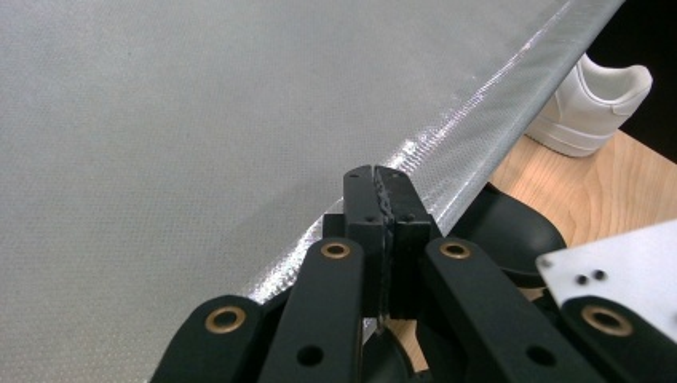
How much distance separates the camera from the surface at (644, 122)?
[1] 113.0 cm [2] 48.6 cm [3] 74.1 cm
2
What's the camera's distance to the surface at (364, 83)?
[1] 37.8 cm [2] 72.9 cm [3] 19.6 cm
3
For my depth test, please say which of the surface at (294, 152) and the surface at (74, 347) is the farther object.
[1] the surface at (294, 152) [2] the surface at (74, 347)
1
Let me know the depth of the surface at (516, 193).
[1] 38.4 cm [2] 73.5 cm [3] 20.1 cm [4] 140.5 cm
1
